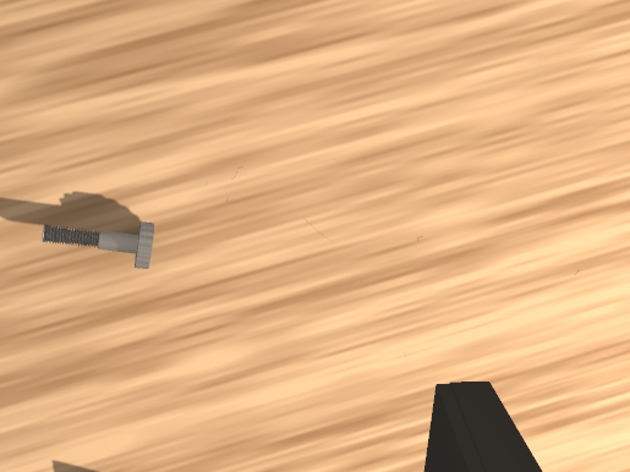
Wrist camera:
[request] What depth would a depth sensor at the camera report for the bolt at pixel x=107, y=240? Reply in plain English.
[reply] 23.4 cm from the camera.
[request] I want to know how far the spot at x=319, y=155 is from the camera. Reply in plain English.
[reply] 25.4 cm or so.
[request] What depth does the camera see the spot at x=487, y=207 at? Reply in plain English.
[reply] 27.0 cm from the camera.
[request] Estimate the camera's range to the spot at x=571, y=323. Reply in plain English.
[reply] Its depth is about 28.7 cm.
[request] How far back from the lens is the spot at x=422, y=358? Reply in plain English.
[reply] It's 27.7 cm away.
